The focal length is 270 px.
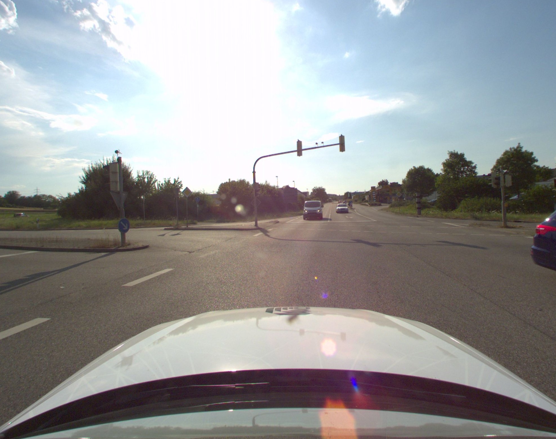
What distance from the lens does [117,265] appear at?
25.6 ft

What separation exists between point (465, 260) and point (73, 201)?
50.1 metres

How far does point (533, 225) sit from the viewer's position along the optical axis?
211 inches

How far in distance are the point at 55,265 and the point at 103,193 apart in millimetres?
34923

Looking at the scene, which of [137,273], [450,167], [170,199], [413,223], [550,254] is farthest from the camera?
[450,167]

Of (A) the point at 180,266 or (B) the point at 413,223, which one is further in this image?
(B) the point at 413,223

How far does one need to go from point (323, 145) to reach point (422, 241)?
11.2 m

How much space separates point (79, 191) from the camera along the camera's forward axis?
4588cm

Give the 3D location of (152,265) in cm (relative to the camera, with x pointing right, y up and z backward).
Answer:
(-334, -120, -741)

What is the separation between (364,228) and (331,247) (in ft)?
25.3

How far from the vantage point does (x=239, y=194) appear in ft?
129

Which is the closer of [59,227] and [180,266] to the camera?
[180,266]

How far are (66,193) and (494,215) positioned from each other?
5582 cm

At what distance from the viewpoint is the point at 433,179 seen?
53351 millimetres

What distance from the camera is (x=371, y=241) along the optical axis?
35.9ft

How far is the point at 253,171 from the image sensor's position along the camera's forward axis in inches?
837

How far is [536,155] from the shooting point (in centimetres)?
3520

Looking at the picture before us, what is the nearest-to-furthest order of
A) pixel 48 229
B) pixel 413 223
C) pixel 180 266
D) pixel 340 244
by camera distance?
pixel 180 266, pixel 340 244, pixel 413 223, pixel 48 229

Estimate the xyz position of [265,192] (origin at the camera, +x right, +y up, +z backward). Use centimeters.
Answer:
(-192, 426, -4267)

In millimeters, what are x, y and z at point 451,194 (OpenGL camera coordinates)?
(19496, 2739, -29928)

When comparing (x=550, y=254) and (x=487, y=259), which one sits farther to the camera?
(x=487, y=259)

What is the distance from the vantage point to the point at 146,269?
714cm

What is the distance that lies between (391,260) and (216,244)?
7116mm
